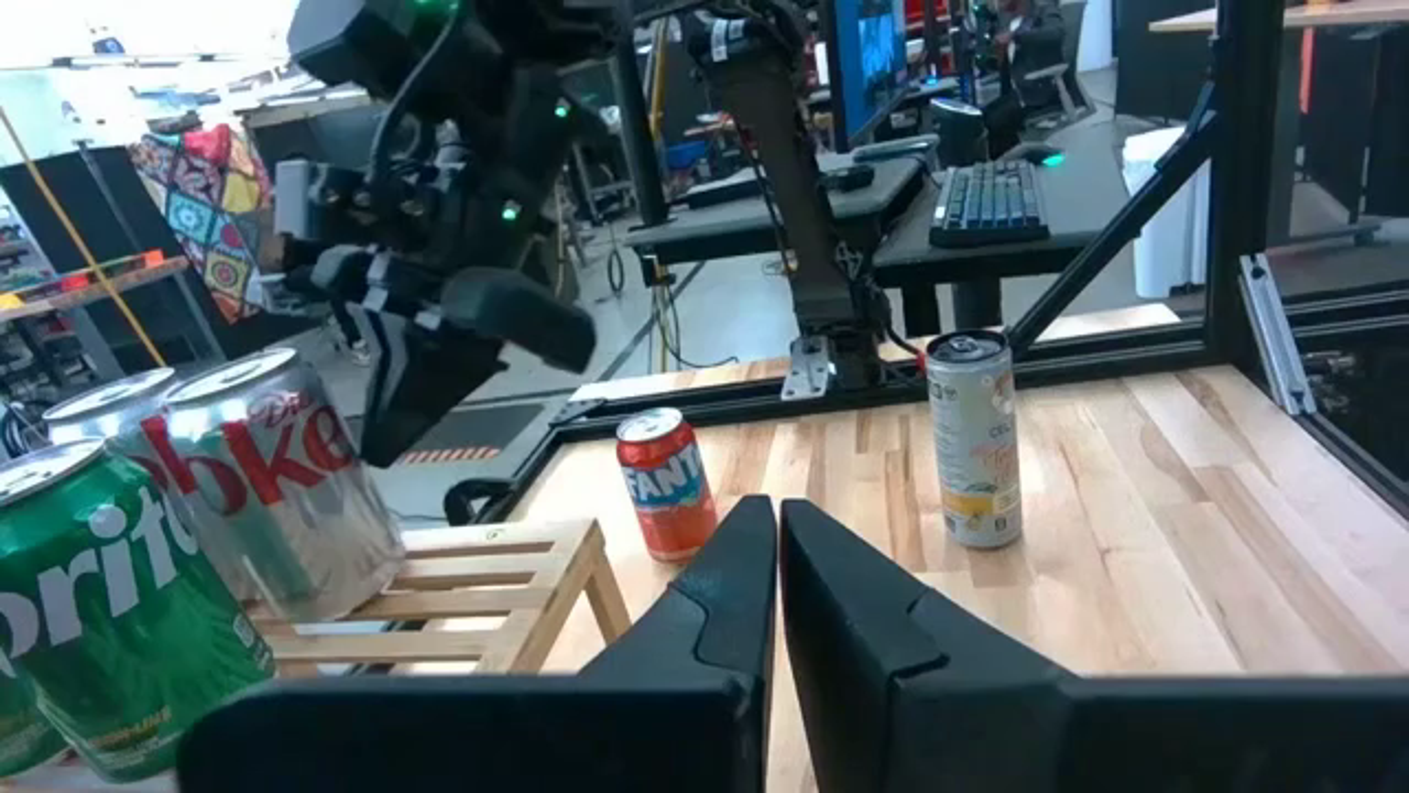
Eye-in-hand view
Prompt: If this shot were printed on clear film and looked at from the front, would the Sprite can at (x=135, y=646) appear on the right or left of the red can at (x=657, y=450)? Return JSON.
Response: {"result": "left"}

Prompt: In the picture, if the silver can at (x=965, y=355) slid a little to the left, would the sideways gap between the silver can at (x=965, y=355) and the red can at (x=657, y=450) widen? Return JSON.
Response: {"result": "no"}

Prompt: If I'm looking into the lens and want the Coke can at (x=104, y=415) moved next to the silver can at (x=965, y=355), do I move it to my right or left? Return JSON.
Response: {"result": "left"}

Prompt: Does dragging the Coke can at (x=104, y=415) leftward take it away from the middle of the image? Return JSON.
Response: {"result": "yes"}

